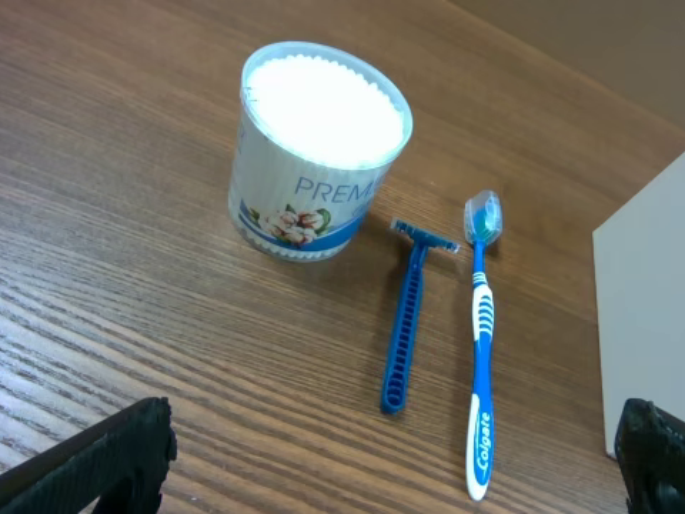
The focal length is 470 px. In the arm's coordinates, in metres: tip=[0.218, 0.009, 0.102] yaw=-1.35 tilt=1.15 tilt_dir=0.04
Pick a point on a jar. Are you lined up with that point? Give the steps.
Jar: at (314, 150)
Spot straight below the gripper: (283, 511)
Gap right in the picture ≈ -0.021 m (measured in the arm's xy plane; from this camera angle, the point appears right of the landing spot)
Gap up in the picture ≈ 0.125 m
Picture right, in the arm's axes = (cos(yaw), sin(yaw)) = (cos(-1.35), sin(-1.35)) = (0.219, -0.976)
Picture up, in the arm's axes = (-sin(yaw), cos(yaw)) = (0.976, 0.219)
Move = gap right × picture right + gap up × picture up = -0.021 × (0.219, -0.976) + 0.125 × (0.976, 0.219) = (0.117, 0.048) m
New position = tip + move = (0.218, 0.009) + (0.117, 0.048) = (0.335, 0.057) m
Length of the move = √(0.117² + 0.048²) = 0.126 m
Lined up (within 0.02 m)? 0.126 ≥ 0.02, so no
